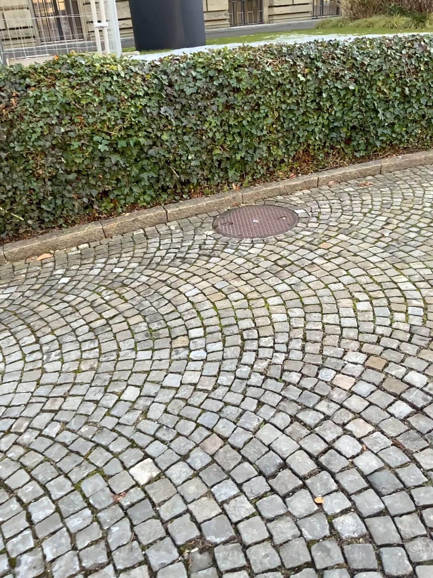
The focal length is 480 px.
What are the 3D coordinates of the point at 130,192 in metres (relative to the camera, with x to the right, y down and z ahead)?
(-0.77, -0.83, 4.37)

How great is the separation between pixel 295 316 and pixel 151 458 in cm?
123

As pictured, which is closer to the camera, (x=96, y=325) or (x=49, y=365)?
(x=49, y=365)

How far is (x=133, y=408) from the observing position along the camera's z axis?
232cm

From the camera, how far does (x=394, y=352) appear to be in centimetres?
245

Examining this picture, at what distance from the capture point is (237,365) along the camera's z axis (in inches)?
98.6

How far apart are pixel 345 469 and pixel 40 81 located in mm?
3792

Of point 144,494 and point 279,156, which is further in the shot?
point 279,156

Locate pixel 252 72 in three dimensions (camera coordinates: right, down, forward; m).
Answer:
(0.34, -1.95, 4.45)

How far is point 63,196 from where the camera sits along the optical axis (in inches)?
166

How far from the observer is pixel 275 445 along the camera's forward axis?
79.5 inches

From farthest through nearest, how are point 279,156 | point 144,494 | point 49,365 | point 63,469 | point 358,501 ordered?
point 279,156, point 49,365, point 63,469, point 144,494, point 358,501

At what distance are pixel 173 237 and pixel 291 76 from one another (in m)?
1.98

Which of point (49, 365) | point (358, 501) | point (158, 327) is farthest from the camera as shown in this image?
point (158, 327)

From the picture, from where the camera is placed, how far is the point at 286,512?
1737 mm

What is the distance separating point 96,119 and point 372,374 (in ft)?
10.1

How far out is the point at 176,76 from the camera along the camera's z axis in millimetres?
4250

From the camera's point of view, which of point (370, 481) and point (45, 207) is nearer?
point (370, 481)

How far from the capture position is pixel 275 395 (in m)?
2.28

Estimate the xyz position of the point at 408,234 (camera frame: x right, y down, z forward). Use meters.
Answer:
(1.47, -0.37, 3.65)

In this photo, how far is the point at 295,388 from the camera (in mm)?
2307

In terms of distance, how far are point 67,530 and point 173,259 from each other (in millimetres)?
2216

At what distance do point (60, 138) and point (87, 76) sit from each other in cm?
58
